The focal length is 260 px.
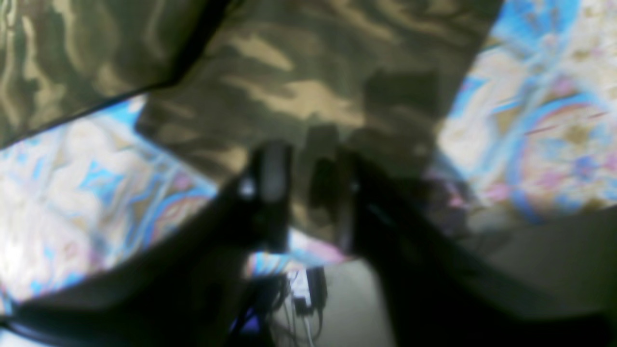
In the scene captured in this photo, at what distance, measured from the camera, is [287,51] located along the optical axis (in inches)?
6.05

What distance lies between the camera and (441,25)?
0.470ft

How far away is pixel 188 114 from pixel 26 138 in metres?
0.129

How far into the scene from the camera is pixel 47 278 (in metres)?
0.188

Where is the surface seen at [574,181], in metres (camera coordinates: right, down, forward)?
(0.147, 0.004, 0.144)

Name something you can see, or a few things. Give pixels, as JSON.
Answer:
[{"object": "sleeve", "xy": [308, 87]}]

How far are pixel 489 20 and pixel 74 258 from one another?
11.81 inches

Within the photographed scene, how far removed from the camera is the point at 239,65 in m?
0.155

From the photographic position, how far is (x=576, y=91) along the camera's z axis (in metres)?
0.139

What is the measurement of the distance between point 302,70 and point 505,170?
0.120m

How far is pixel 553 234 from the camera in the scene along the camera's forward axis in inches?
5.71

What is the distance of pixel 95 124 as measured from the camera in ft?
0.558

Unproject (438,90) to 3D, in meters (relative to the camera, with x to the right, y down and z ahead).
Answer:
(0.066, -0.042, 0.133)

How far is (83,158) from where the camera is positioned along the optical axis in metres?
0.174

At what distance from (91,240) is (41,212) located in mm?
43
